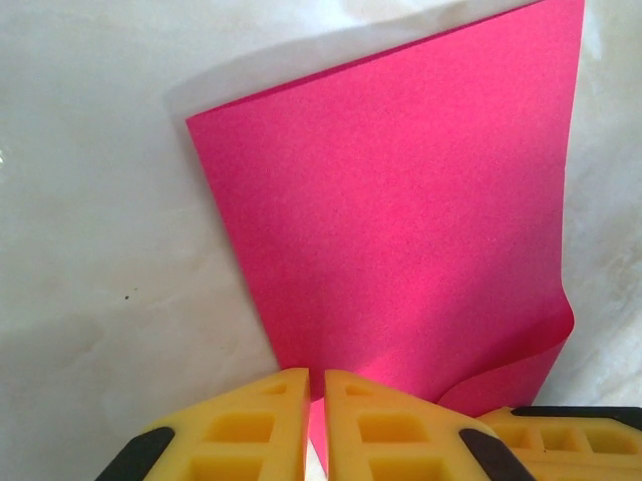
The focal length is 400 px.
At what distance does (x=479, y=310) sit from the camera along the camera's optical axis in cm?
11.6

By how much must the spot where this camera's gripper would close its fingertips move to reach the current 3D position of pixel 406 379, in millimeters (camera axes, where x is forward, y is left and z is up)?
(18, -25, -4)

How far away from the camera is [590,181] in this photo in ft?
0.397

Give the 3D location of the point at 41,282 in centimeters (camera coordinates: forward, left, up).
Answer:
(6.3, 4.4, -0.6)

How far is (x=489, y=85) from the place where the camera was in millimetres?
90

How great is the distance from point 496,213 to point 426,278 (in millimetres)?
27

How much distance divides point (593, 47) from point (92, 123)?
121 mm

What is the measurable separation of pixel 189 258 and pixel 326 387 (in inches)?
1.49

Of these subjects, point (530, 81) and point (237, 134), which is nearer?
point (237, 134)

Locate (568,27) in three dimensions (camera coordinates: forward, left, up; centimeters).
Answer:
(9.7, -6.3, 5.4)

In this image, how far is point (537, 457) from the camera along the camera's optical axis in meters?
0.092

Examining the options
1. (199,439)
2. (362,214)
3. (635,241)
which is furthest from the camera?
(635,241)

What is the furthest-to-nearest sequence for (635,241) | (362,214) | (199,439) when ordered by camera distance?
(635,241) > (362,214) > (199,439)

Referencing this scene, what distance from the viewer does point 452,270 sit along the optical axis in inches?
4.15

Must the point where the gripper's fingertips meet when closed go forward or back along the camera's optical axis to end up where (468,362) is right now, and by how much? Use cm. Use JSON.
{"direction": "forward", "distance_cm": 2.9}

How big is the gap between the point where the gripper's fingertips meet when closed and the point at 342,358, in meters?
0.009

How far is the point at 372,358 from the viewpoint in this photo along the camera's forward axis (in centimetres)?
10.3

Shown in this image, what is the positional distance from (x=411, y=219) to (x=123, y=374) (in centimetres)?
6.9

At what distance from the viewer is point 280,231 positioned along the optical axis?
0.258 ft

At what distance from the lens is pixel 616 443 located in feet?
0.304

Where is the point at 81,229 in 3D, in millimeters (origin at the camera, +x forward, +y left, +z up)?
(63, 38, 2)

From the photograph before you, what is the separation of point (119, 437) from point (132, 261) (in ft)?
0.122

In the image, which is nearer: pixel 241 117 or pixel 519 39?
pixel 241 117

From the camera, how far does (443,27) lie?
0.268 feet

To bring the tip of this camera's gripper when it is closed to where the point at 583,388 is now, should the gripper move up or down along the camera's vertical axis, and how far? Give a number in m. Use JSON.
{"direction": "down", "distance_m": 0.026}

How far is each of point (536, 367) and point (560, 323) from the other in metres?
0.018

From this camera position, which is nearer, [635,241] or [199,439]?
[199,439]
